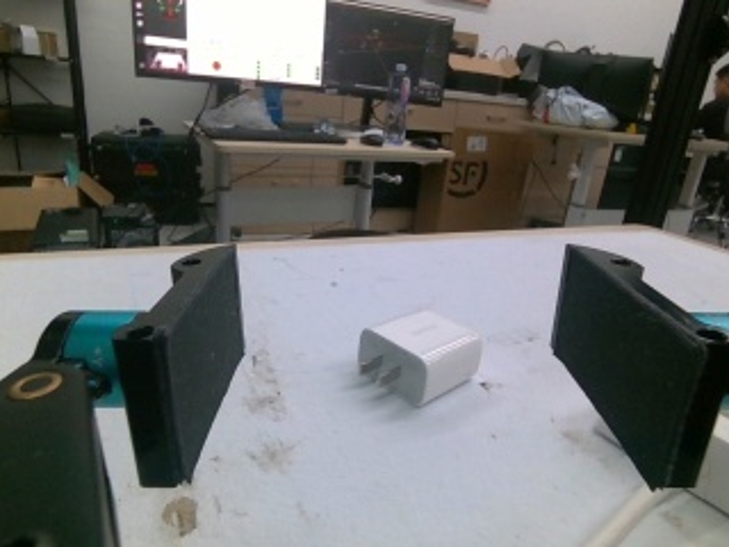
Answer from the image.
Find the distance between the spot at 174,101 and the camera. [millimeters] 2761mm
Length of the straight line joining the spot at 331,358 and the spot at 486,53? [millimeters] 3435mm
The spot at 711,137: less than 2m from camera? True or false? False
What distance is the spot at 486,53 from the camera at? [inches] 128.5in
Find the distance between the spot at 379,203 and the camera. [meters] 2.882m
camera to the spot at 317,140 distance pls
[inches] 61.0in
